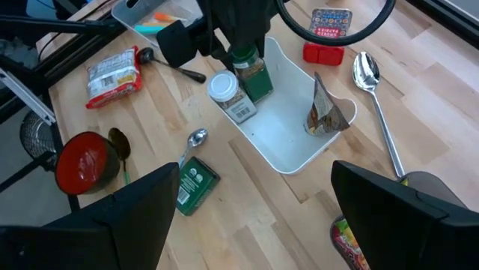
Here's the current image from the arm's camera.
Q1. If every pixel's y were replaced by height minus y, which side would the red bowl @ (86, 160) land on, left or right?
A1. left

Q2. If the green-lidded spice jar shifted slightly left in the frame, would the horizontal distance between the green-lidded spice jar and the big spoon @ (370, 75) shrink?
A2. no

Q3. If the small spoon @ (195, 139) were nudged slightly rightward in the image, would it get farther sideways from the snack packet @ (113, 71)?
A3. yes

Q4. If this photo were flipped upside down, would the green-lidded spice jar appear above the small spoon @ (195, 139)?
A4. no

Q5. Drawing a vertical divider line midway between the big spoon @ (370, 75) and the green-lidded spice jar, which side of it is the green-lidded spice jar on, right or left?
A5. left

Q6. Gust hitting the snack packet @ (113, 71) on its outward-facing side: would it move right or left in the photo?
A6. right

